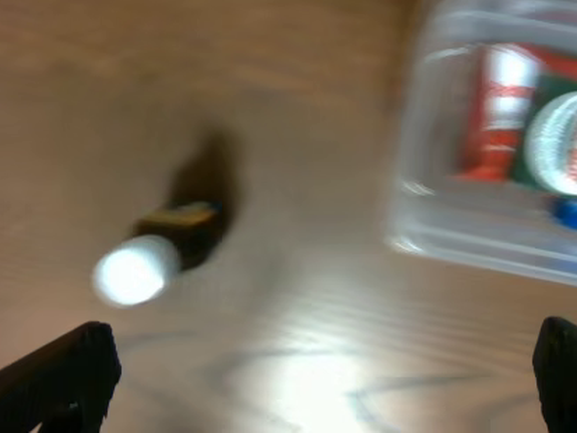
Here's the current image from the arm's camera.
Would a rule saying the gripper must be to the right of the white cap @ column 139, row 267, in the camera's view, be satisfied?
=> Yes
If a tool sits on the left side of the white cap @ column 139, row 267 in the camera's view and pushes it sideways, will the white cap @ column 139, row 267 move away from the gripper?
=> No
